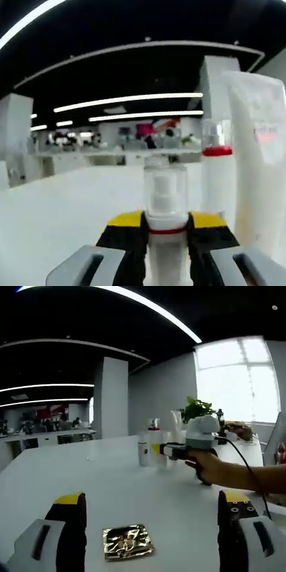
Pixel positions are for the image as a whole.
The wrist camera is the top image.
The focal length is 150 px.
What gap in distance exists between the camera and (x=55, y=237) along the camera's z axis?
7.08 inches

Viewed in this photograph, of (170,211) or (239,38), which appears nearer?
(170,211)

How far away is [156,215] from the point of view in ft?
0.282

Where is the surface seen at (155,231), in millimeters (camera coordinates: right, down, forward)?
(6, 55, 83)

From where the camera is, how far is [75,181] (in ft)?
1.881

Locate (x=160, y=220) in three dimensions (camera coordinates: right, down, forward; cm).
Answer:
(0.9, 4.7, 8.3)

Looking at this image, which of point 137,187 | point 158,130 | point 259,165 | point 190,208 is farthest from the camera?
point 158,130

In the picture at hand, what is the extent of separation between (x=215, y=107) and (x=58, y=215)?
271.0 centimetres

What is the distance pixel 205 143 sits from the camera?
194 millimetres

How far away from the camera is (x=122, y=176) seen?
66.2 centimetres

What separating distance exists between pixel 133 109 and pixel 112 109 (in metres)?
0.720

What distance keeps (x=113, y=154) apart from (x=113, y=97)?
2497 mm

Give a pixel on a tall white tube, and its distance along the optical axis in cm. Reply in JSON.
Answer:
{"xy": [261, 168], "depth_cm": 7.4}

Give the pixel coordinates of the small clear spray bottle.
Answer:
[165, 222]

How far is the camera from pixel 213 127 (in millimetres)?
185

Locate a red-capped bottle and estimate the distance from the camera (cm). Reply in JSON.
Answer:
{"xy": [216, 176], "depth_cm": 16.8}

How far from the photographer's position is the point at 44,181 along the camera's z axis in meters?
0.555

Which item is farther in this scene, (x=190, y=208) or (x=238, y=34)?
(x=238, y=34)

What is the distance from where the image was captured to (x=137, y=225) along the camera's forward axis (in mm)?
83

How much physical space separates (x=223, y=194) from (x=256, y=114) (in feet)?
0.415

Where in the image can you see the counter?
[34, 226]
